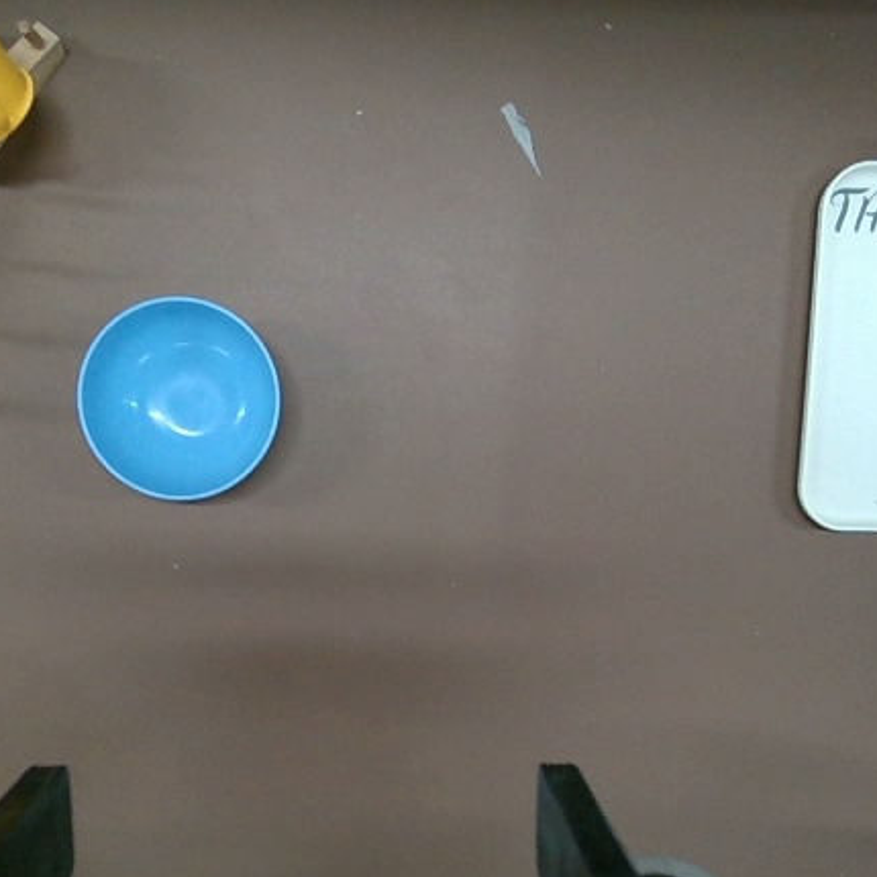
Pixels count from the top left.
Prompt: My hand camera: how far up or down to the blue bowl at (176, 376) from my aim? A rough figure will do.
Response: Up: 102 millimetres

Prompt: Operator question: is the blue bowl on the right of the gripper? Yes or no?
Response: No

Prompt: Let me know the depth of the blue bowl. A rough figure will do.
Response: 558 millimetres

